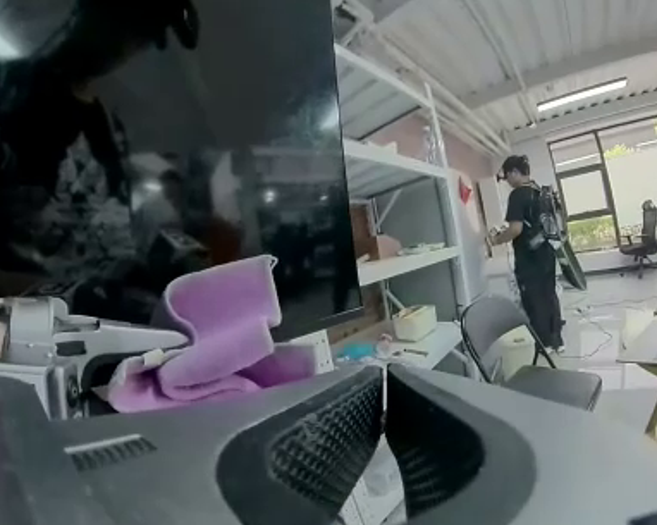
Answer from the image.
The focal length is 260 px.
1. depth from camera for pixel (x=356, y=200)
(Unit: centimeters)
approximately 178.6 centimeters
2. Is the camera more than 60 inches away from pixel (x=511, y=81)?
yep
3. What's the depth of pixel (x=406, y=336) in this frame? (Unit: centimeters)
approximately 127.5 centimeters
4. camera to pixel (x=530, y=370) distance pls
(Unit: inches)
approximately 38.3 inches
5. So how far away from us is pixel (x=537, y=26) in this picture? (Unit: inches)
approximately 56.0 inches
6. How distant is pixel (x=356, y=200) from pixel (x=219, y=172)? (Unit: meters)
approximately 1.607 meters
